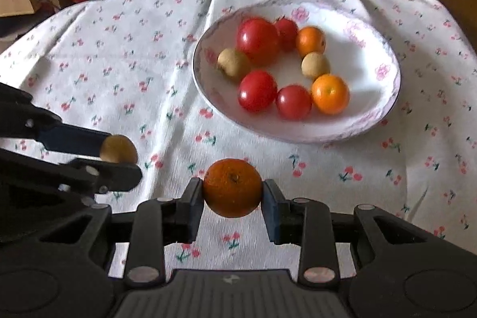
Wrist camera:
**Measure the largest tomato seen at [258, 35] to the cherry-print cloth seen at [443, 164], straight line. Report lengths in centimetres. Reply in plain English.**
They're about 19.2 centimeters apart.

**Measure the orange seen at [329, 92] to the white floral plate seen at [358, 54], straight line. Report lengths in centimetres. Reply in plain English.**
They're about 8.5 centimeters apart.

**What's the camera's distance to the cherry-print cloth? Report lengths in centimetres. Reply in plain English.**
Depth: 19.5 centimeters.

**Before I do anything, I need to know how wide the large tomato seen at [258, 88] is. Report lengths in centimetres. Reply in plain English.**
Something like 3.3 centimeters.

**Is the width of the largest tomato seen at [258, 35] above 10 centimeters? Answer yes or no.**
No

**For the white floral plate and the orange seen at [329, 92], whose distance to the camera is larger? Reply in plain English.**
the white floral plate

